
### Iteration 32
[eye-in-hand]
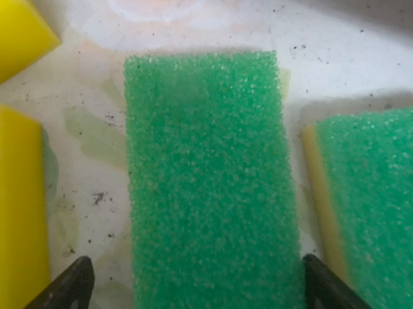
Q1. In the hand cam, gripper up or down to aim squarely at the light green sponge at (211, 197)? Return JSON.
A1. {"answer": "up"}


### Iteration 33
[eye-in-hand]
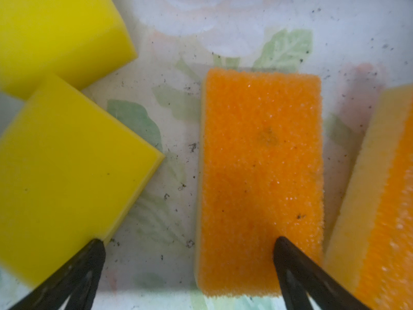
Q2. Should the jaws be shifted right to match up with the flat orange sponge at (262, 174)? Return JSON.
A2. {"answer": true}

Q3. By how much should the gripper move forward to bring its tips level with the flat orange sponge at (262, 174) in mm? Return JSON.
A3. {"answer_mm": 17}

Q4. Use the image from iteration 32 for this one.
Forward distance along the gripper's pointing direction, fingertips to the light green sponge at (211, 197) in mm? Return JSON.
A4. {"answer_mm": 8}

